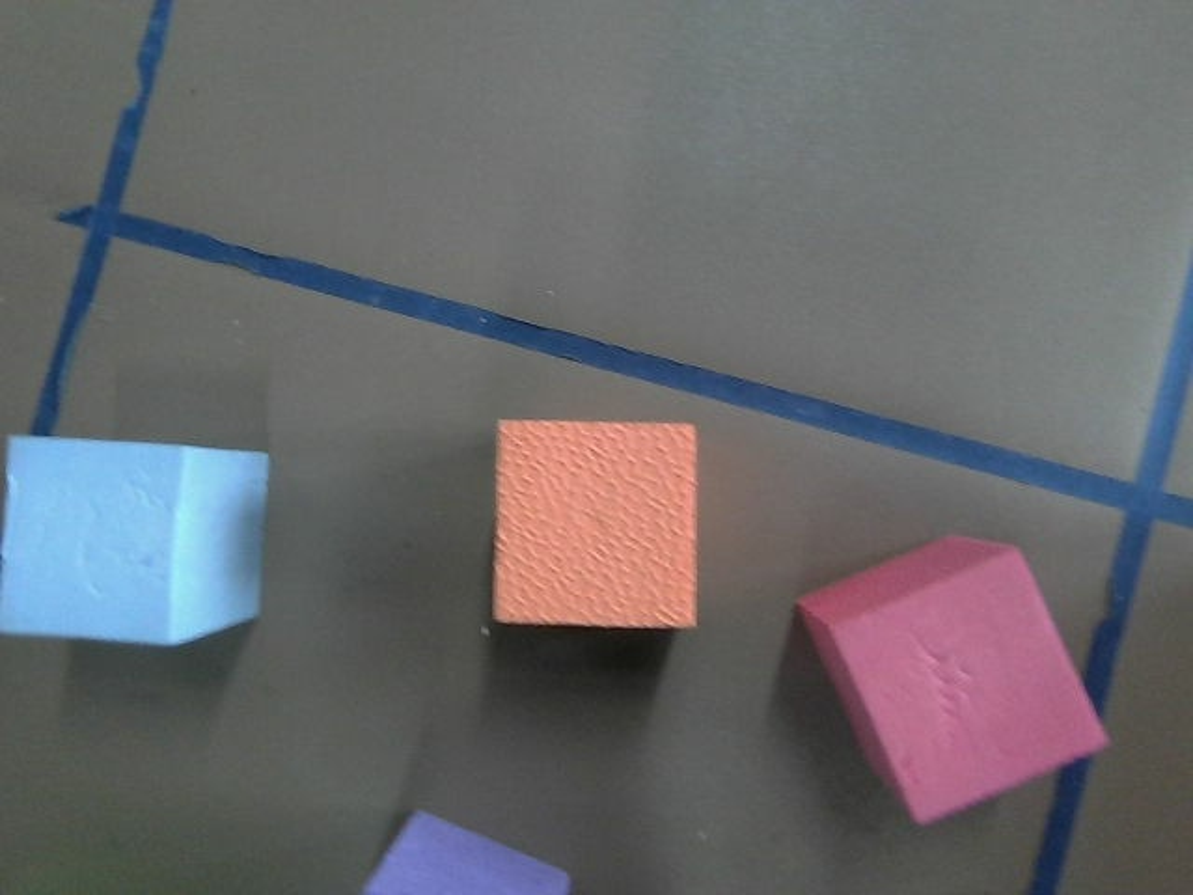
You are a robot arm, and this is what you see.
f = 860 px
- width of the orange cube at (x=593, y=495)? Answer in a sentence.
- The orange cube at (x=593, y=495) measures 5.9cm across.
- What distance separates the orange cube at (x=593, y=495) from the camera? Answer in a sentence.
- Relative to the camera, the orange cube at (x=593, y=495) sits at a depth of 25.8cm.
